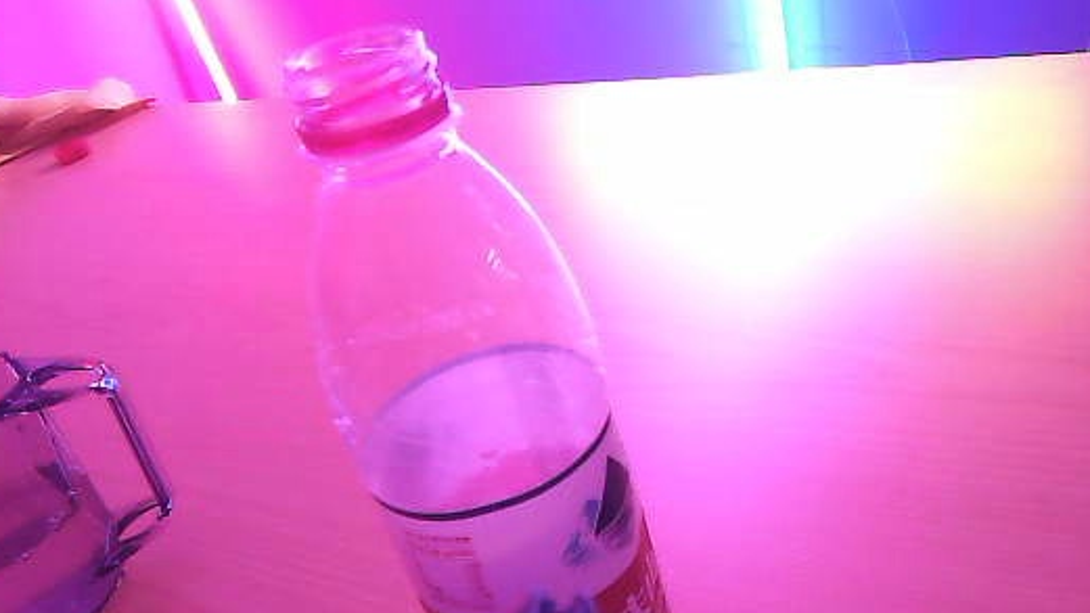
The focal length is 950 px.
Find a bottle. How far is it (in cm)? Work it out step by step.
Position in the image: (461, 375)
Opposite edges: (348, 441), (601, 374)
Size in pixels = √((601 − 348)² + (441 − 374)²) = 262 px
Actual size ≈ 6.0 cm
Distance from the camera = focal length × actual size ÷ size in pixels = 950 × 6.0 ÷ 262 = 21.8 cm
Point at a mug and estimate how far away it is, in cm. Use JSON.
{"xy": [51, 549], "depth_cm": 37.3}
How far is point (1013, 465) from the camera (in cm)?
37.4
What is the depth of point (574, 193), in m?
0.675
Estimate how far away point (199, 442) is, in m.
0.498
